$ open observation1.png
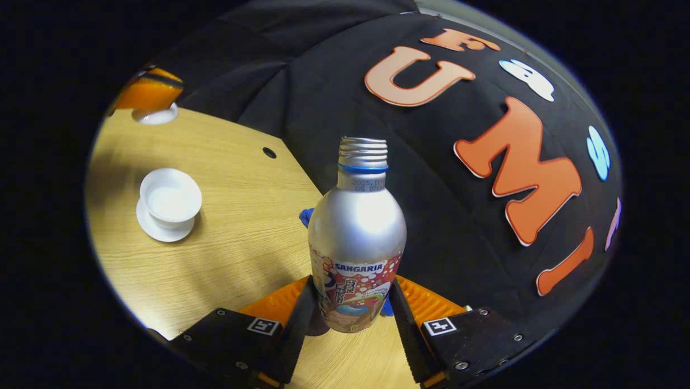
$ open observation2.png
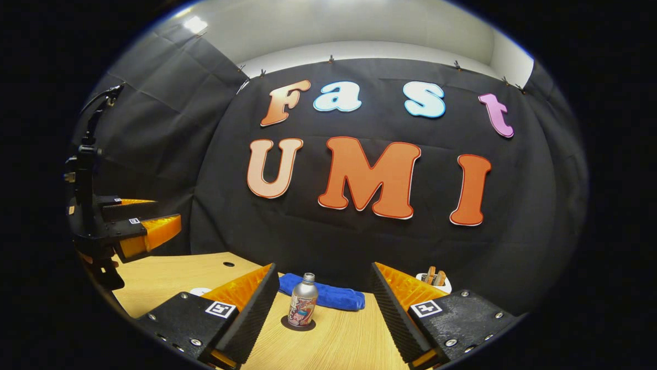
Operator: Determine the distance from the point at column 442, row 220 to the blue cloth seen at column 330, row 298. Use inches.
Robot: 19.9 in.
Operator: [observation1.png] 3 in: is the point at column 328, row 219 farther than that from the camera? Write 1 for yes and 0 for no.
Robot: 1
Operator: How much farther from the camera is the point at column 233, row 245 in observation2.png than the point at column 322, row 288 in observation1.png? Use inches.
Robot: 25.5 in.
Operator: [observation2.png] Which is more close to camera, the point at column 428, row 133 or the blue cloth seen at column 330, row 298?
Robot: The blue cloth seen at column 330, row 298.
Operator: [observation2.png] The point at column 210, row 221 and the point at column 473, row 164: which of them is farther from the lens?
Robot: The point at column 210, row 221.
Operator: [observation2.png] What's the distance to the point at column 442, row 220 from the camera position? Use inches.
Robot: 20.4 in.
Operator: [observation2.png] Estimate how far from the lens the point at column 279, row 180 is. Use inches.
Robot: 28.6 in.
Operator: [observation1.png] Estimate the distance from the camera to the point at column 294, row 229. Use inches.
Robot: 15.1 in.
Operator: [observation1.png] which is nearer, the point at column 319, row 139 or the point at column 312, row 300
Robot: The point at column 312, row 300.
